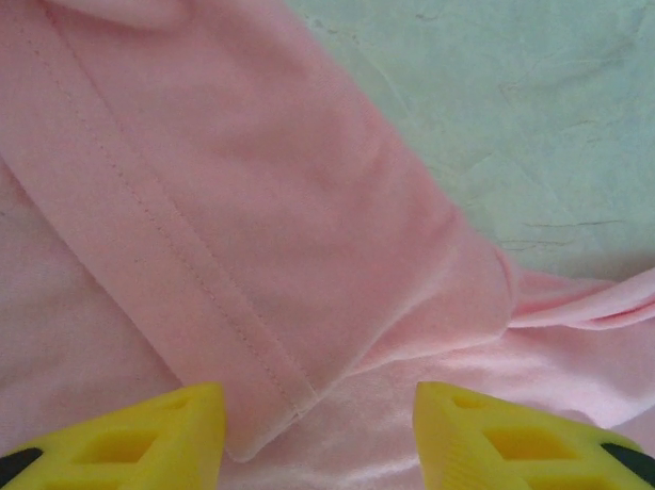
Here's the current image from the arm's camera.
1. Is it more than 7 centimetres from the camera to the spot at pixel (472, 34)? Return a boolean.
True
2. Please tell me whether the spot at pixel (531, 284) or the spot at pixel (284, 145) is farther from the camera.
The spot at pixel (531, 284).
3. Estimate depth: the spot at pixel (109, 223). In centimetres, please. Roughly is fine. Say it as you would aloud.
Ten centimetres.
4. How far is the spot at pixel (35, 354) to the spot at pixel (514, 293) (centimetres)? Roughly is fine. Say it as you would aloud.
Fourteen centimetres.
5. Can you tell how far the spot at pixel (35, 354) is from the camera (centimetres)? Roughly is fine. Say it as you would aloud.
Nine centimetres.
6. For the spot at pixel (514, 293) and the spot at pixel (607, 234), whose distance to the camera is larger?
The spot at pixel (607, 234).
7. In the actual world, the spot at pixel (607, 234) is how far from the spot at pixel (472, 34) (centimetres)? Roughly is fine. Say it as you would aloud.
Nine centimetres.
